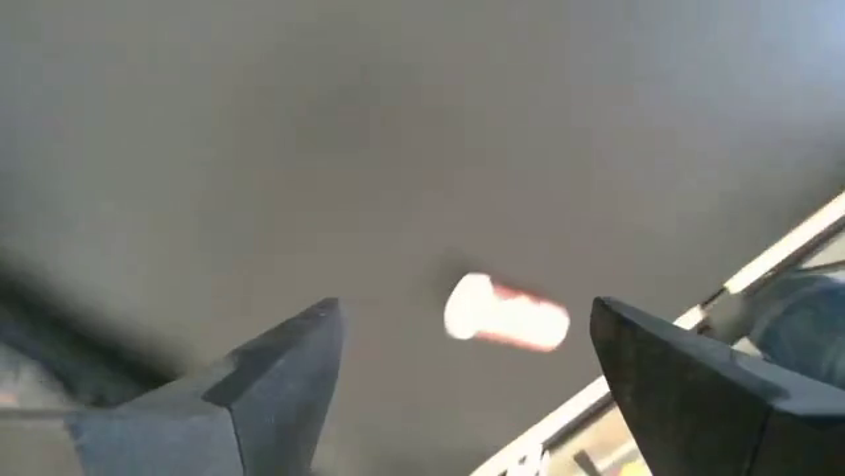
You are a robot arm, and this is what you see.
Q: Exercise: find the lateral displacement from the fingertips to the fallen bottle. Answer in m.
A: 0.034 m right
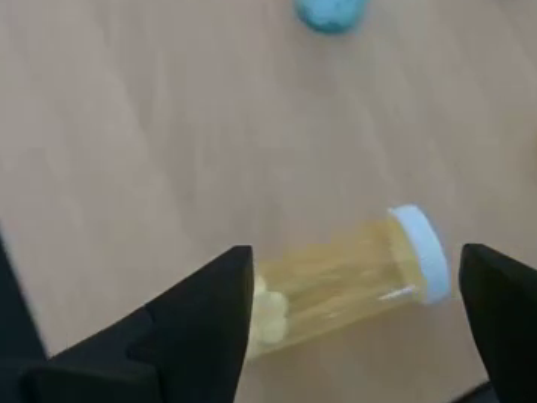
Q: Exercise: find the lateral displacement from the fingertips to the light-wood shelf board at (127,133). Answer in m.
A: 0.066 m left
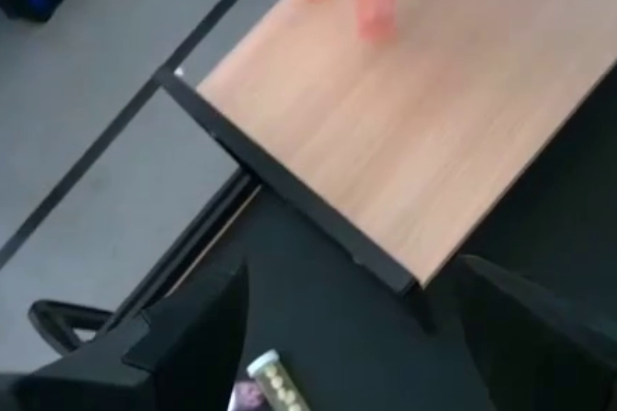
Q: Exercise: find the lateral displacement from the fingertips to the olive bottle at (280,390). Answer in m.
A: 0.035 m left
